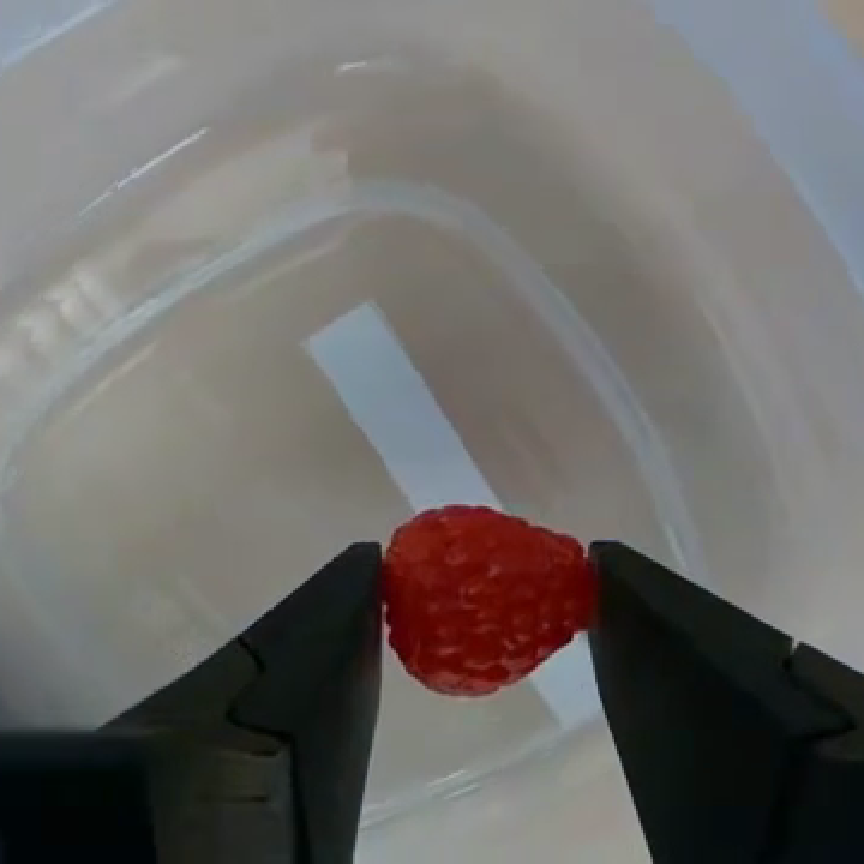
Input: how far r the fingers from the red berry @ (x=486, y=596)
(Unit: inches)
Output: About 0.5 in straight-line.
